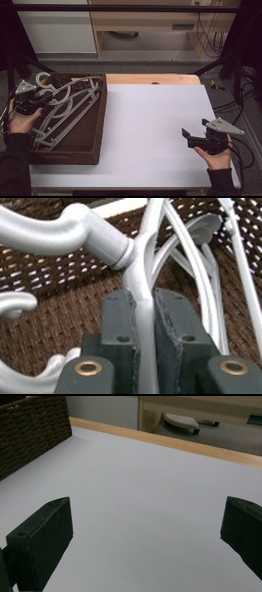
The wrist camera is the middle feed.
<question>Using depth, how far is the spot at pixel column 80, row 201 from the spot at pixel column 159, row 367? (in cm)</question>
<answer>The distance is about 21.4 centimeters.</answer>
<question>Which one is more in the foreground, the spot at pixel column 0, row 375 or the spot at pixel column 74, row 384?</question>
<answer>The spot at pixel column 74, row 384.</answer>
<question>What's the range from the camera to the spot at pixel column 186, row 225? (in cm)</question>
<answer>Depth: 32.6 centimeters.</answer>
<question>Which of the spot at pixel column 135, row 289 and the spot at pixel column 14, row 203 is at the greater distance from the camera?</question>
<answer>That would be the spot at pixel column 14, row 203.</answer>
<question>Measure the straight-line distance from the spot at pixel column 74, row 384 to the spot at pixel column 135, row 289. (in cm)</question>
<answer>Looks like 4.2 centimeters.</answer>
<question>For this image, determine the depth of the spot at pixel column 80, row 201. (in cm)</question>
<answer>Looks like 27.0 centimeters.</answer>
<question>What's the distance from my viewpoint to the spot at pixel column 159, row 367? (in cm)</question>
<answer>Roughly 8.6 centimeters from the viewpoint.</answer>
